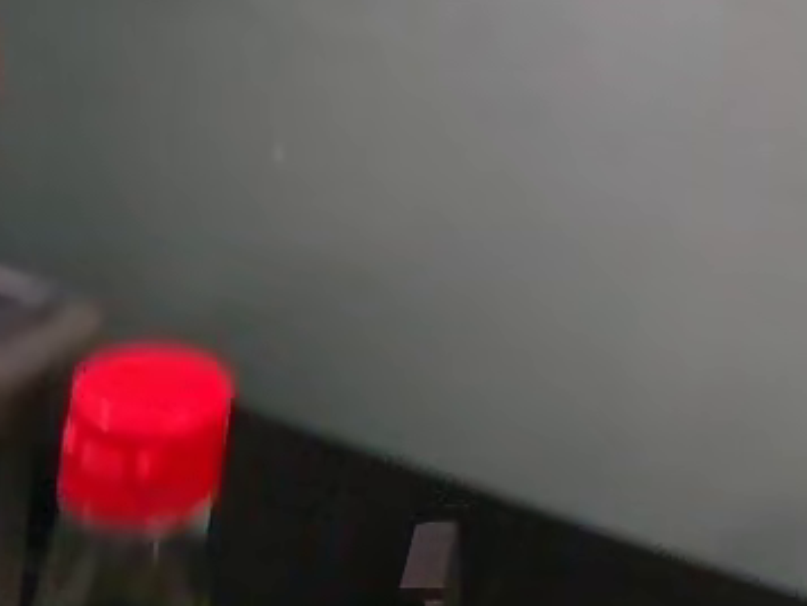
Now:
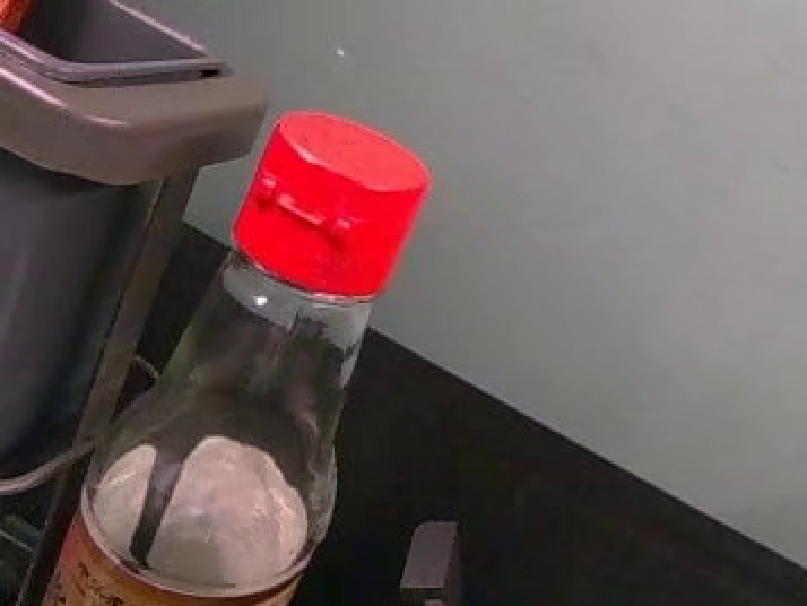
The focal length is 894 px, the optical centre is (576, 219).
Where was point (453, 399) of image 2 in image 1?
[414, 487]
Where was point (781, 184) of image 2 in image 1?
[722, 194]
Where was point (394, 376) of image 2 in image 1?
[354, 477]
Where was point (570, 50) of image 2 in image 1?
[495, 106]
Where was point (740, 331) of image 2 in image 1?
[714, 341]
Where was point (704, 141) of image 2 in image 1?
[640, 167]
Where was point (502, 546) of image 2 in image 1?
out of view
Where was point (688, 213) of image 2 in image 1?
[640, 239]
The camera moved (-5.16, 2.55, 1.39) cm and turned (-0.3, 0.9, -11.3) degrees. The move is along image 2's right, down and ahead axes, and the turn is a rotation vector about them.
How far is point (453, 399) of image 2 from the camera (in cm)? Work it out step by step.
Same point in image 1: (414, 487)
Lens distortion: small
Corrected for the turn = (414, 487) rotated by (0.3, -0.9, 11.3) degrees = (351, 444)
Disparity in x = 351 - 453 = -102 px
Pixels from centre = 351 - 576 = -225 px
Depth = (focal length · move right - pixels from centre · move ahead) / disparity = (894 · (-5.16) - (-225) · 1.39) / (-102) = (-4613.04 - (-312.75)) / (-102) = -4300.29 / (-102) = 42.2 cm
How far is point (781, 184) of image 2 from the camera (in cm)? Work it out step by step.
Same point in image 1: (722, 194)
Lens distortion: small
Corrected for the turn = (722, 194) rotated by (0.3, -0.9, 11.3) degrees = (710, 217)
Disparity in x = 710 - 781 = -71 px
Pixels from centre = 710 - 576 = 134 px
Depth = (focal length · move right - pixels from centre · move ahead) / disparity = (894 · (-5.16) - 134 · 1.39) / (-71) = (-4613.04 - 186.26) / (-71) = -4799.3 / (-71) = 67.6 cm
